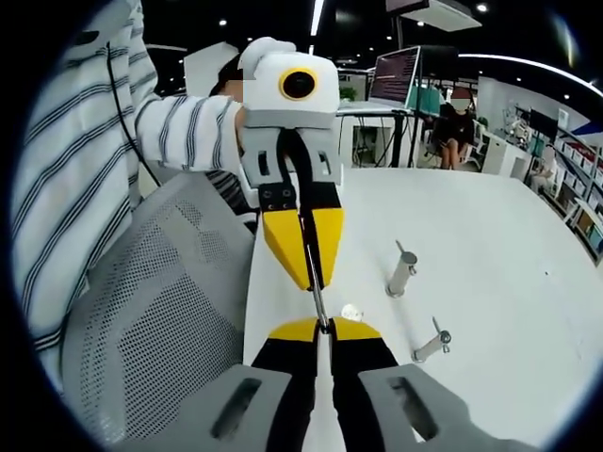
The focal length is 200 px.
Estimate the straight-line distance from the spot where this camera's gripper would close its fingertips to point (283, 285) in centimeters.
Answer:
13.5

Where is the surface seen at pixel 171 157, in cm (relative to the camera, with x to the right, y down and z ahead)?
(-19.3, -9.8, 20.6)

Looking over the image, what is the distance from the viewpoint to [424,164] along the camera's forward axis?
2047 mm

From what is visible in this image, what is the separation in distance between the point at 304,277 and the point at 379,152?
2413mm

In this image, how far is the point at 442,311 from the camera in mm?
202

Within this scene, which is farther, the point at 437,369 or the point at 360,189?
the point at 360,189

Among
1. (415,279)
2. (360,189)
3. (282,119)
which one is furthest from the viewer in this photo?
(360,189)

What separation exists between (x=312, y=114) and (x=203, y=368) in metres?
0.28

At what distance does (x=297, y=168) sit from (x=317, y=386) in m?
0.21

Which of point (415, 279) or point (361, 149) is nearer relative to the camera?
point (415, 279)

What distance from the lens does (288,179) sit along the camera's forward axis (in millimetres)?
128

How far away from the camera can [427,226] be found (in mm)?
333

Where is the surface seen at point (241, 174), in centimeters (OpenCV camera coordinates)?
(-4.9, -3.7, 12.4)

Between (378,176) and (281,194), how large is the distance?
0.44 m

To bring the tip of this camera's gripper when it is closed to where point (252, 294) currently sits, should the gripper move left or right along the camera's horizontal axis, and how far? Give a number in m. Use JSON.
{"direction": "left", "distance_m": 0.086}

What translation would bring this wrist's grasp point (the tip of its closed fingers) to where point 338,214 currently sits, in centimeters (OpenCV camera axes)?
(1.1, -7.2, -0.2)

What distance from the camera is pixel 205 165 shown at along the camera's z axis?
22.0 centimetres

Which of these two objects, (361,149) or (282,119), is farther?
(361,149)

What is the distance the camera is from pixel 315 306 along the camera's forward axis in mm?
227

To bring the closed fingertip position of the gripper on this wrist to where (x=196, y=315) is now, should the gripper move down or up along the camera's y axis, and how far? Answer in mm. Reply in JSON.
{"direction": "down", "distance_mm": 39}

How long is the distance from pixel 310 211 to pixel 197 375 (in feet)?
0.71

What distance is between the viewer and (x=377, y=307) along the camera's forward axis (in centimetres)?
22.0

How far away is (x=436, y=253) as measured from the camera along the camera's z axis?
11.00 inches

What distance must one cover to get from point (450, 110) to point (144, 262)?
2444 mm

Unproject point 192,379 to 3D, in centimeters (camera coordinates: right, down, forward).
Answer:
(-13.3, 16.3, 14.0)

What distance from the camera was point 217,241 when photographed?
26.1 cm

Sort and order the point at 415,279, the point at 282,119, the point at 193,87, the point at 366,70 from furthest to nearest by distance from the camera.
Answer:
1. the point at 366,70
2. the point at 193,87
3. the point at 415,279
4. the point at 282,119
